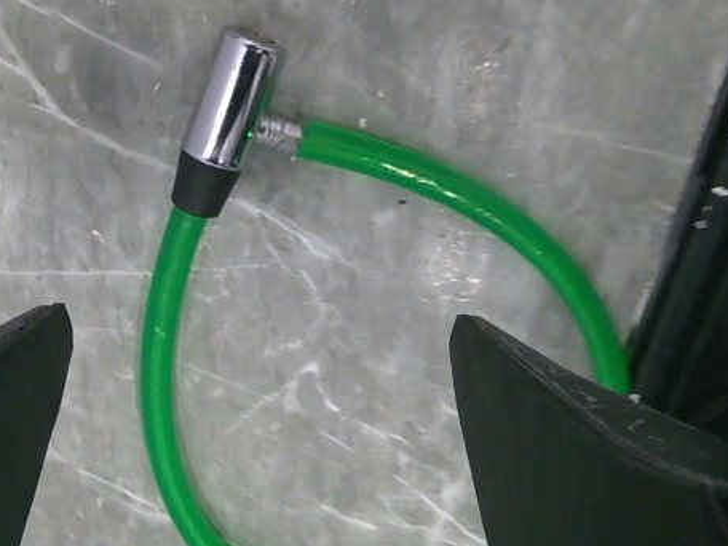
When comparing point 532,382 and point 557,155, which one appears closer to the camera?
point 532,382

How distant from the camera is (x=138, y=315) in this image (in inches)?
9.63

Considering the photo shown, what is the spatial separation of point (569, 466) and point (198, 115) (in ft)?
0.505

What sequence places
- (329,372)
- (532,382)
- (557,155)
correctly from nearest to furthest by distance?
(532,382)
(557,155)
(329,372)

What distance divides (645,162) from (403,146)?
86 mm

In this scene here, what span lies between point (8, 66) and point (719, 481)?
8.56 inches

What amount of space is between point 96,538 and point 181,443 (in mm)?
60

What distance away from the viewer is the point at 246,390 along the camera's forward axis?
0.263 metres

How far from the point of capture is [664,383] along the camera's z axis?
280 mm

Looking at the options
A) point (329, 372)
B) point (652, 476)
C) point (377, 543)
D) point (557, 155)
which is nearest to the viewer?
point (652, 476)

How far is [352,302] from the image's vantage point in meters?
0.255

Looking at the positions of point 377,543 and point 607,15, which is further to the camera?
point 377,543

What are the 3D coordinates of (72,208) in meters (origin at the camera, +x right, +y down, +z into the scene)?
(-0.100, -0.022, 0.226)

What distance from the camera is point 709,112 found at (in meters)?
0.246

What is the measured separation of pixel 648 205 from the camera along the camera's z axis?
0.841 ft

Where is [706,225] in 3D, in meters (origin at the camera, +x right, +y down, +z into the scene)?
(0.122, -0.017, 0.262)

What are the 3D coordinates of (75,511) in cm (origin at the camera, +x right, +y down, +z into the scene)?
(-11.8, 9.8, 27.4)

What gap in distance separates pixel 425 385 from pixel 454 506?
6.2 centimetres

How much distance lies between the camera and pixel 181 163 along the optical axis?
0.694 ft

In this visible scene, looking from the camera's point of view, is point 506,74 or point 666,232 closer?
point 506,74

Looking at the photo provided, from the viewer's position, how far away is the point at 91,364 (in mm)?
250

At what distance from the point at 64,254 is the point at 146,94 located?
64 mm

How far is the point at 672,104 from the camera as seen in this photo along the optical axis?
243 mm
